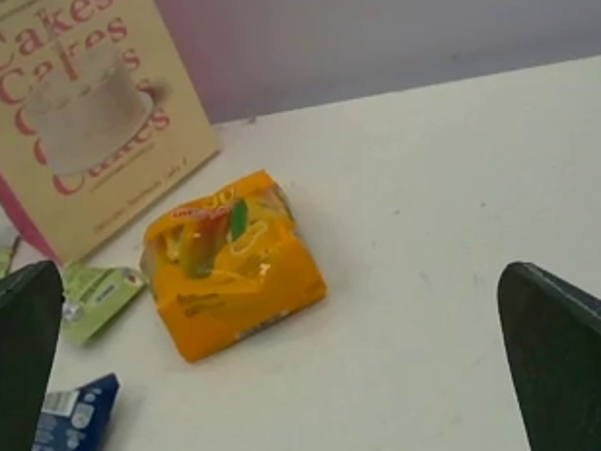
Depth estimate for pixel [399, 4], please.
78.8 cm
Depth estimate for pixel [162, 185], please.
79.2 cm
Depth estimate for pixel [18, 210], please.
72.5 cm
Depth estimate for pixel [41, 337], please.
13.7 cm
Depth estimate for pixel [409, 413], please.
55.1 cm
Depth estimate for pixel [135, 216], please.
78.9 cm
